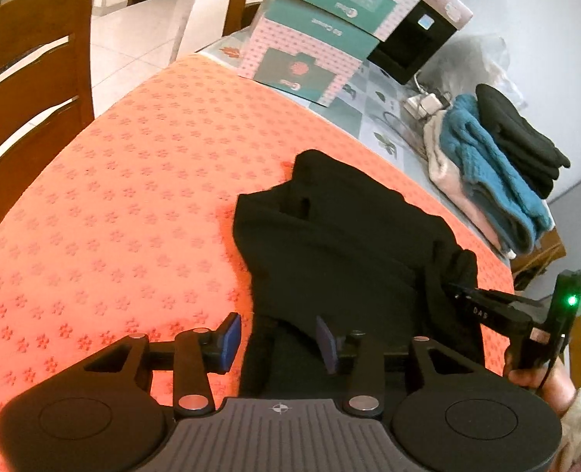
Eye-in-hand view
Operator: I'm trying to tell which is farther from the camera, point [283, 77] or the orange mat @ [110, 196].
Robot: Point [283, 77]
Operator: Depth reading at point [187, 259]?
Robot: 226 mm
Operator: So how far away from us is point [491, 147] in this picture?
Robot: 418 mm
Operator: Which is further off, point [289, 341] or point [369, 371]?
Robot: Point [289, 341]
